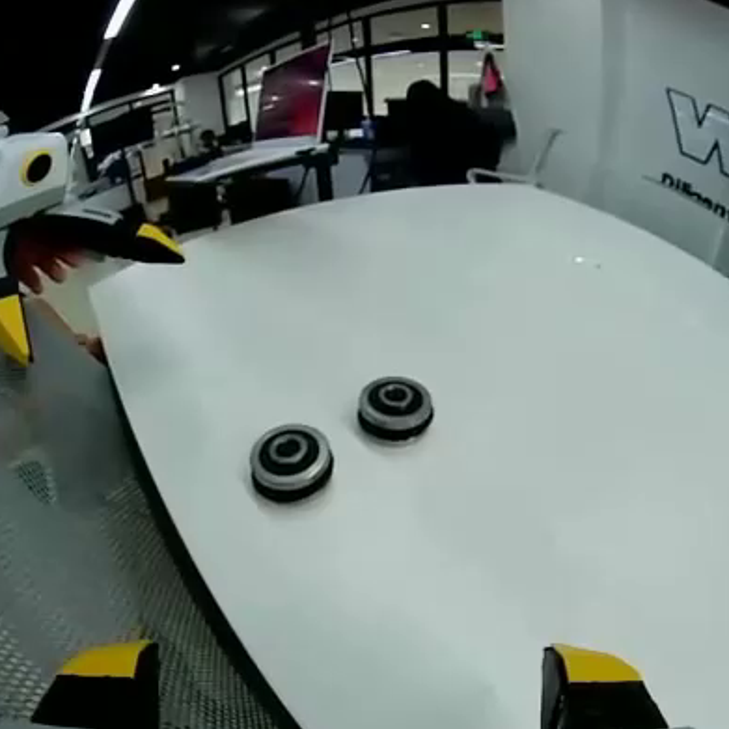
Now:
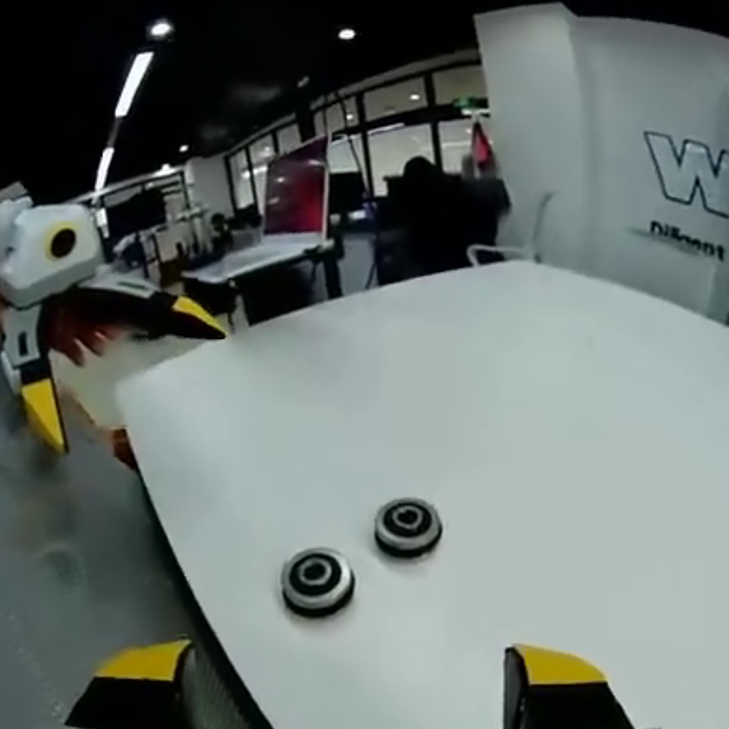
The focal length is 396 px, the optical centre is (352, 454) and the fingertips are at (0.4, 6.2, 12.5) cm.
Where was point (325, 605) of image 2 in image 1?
[299, 485]
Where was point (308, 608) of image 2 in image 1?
[279, 490]
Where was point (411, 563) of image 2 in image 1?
[396, 446]
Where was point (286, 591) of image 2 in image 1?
[255, 472]
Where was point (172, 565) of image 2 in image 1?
[135, 456]
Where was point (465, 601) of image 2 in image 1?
[457, 491]
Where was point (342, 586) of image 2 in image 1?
[318, 465]
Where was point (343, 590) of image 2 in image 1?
[319, 470]
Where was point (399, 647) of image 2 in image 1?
[382, 539]
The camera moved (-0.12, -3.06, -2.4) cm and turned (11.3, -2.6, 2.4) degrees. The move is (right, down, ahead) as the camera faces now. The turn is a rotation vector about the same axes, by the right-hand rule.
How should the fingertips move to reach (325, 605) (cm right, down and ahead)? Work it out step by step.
Same point in image 1: (299, 485)
Lens distortion: too large to triangulate
Estimated depth ≈ 21.2 cm
Right of the camera ≈ -1.5 cm
Down from the camera ≈ 8.5 cm
Offset = (right, down, depth) - fingertips = (-1.5, 8.5, 21.2) - (0.4, 6.2, 12.5) = (-1.9, 2.3, 8.7) cm
Between the fingers? no
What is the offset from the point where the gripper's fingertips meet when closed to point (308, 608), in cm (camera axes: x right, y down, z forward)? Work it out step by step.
Same point in image 1: (279, 490)
Lens distortion: too large to triangulate
Estimated depth ≈ 21.4 cm
Right of the camera ≈ -2.5 cm
Down from the camera ≈ 8.8 cm
Offset = (right, down, depth) - fingertips = (-2.5, 8.8, 21.4) - (0.4, 6.2, 12.5) = (-2.9, 2.6, 8.9) cm
Between the fingers? no
